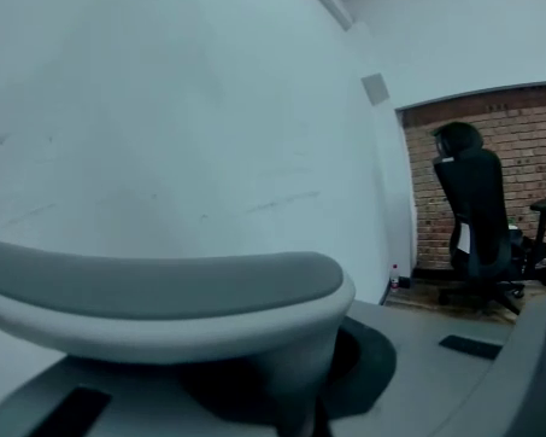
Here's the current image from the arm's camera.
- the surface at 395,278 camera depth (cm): 126.9
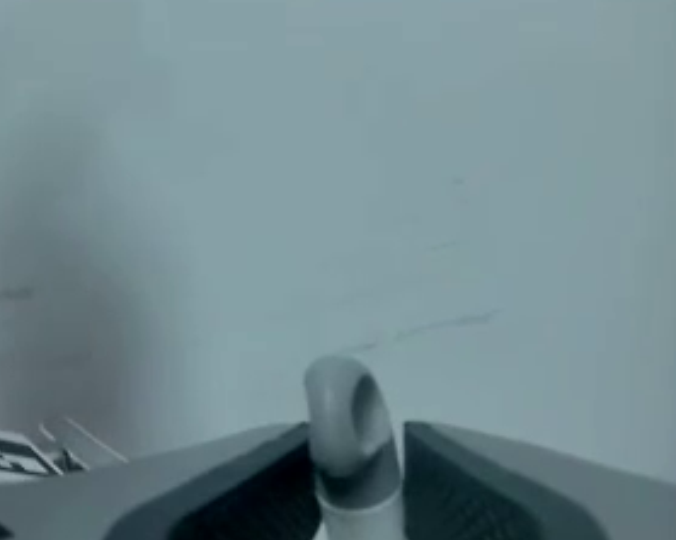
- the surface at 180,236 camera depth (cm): 43.6
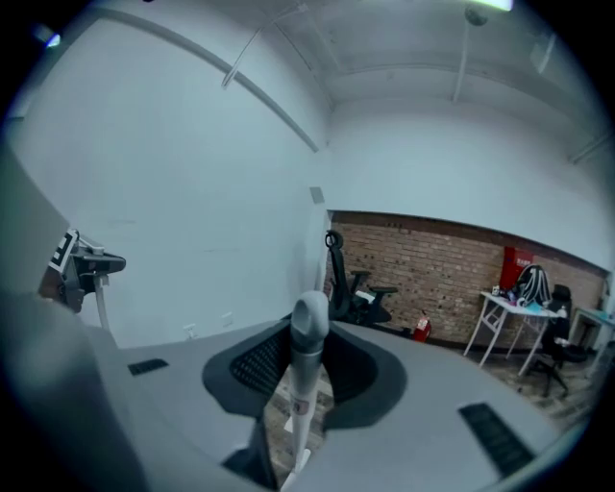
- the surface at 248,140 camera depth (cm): 85.9
